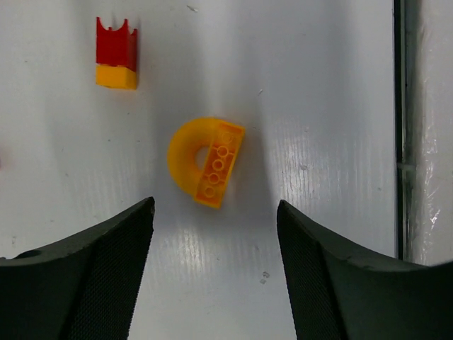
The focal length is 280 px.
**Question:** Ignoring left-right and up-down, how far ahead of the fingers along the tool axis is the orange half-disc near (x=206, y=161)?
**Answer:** About 22 mm.

